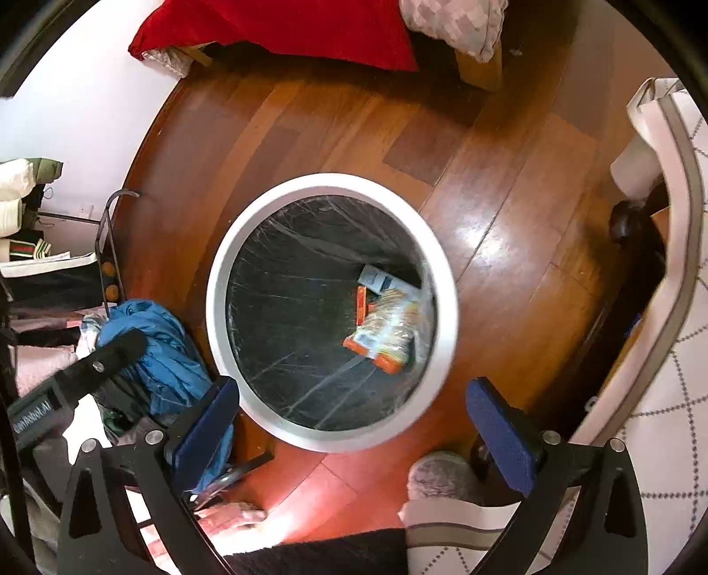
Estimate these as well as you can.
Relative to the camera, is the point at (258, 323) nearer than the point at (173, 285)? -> yes
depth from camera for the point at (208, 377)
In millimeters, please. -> 607
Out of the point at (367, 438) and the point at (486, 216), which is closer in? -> point at (367, 438)
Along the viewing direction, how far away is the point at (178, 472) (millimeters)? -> 56
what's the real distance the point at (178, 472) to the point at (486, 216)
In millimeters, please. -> 488
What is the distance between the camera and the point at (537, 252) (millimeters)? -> 371
